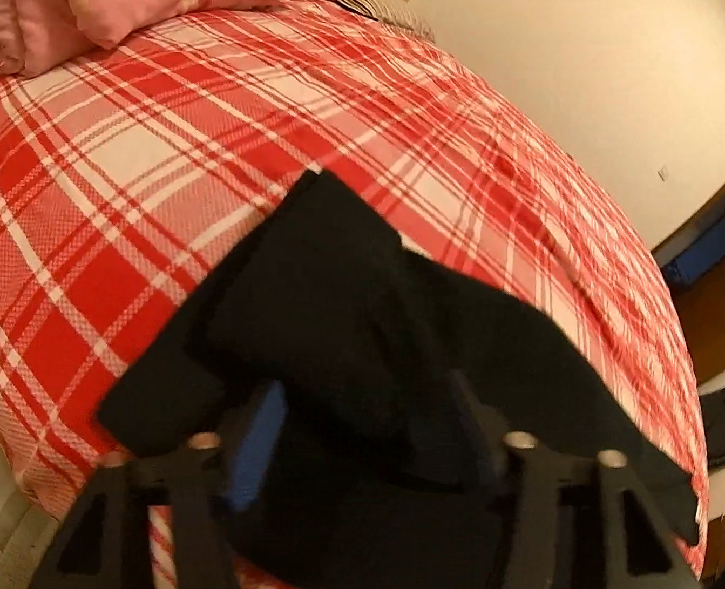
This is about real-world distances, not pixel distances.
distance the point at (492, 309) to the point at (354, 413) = 9.6cm.
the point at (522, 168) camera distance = 46.9cm.
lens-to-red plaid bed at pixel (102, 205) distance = 12.9cm.
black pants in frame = Yes.
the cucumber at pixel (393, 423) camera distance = Not visible.
